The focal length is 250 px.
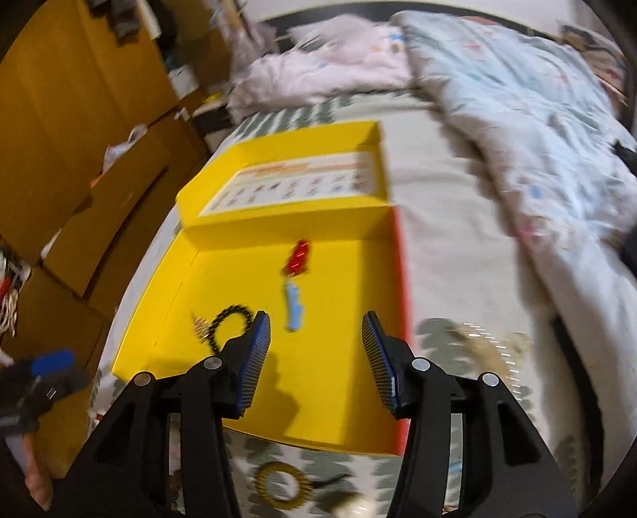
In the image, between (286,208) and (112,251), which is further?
(112,251)

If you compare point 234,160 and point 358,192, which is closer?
point 358,192

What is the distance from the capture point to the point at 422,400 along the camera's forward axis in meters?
0.059

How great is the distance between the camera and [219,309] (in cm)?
30.3

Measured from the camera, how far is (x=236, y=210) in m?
0.357

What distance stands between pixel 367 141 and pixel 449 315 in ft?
1.261

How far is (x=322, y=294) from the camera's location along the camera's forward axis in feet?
0.925

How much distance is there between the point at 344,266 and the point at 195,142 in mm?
1652

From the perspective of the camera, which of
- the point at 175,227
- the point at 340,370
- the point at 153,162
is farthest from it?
the point at 153,162

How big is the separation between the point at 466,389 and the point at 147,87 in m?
1.672

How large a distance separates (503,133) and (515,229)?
0.172 m

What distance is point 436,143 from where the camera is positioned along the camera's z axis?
1.433 ft

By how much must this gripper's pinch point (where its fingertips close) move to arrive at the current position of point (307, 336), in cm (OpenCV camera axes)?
(-0.8, 4.8, 12.0)

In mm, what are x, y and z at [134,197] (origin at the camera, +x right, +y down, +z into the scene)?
(-805, -260, 863)

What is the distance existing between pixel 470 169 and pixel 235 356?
44.4 cm

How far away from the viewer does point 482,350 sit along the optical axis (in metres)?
0.183

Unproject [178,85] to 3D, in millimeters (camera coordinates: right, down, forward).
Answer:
(-954, -1197, 1220)

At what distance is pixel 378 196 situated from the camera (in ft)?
0.989

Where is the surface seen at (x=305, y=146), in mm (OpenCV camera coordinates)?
(-19, -237, 495)

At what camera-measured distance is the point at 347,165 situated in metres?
0.395

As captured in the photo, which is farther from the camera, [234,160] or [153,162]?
[153,162]

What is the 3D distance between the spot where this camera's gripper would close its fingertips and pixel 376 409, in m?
0.125

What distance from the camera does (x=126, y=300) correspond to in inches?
14.80

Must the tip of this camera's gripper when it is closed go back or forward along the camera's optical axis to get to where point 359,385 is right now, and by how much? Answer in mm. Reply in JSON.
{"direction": "forward", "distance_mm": 73}

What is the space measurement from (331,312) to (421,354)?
0.105 meters

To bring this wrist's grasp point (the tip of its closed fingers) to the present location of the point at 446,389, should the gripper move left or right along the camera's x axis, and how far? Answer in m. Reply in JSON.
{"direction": "right", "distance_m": 0.040}

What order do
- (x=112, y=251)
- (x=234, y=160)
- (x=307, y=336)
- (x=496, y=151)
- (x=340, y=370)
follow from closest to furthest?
1. (x=340, y=370)
2. (x=307, y=336)
3. (x=496, y=151)
4. (x=234, y=160)
5. (x=112, y=251)
